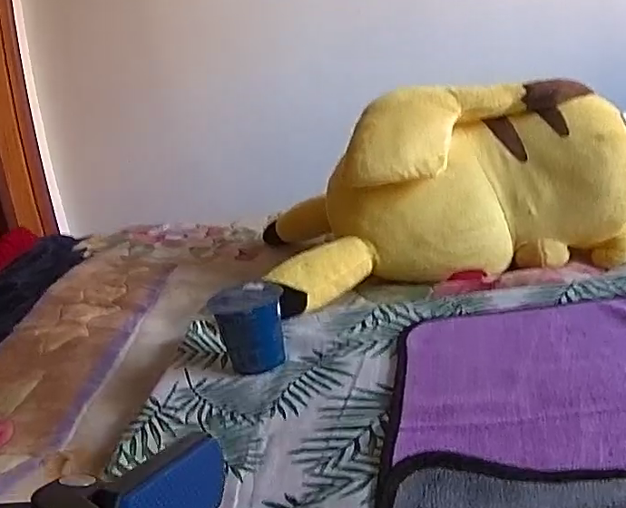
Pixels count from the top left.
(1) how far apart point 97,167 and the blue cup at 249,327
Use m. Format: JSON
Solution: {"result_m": 1.486}
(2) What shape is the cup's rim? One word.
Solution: Round
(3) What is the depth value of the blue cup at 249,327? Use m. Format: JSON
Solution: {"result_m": 0.558}
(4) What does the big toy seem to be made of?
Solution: It seems to be made of soft plush fabric.
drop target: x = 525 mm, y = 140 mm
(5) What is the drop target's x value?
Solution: 525 mm
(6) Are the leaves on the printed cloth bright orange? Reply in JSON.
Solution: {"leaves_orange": false, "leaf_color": "dark green"}
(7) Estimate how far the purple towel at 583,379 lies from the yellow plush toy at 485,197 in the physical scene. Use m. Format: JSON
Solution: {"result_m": 0.302}
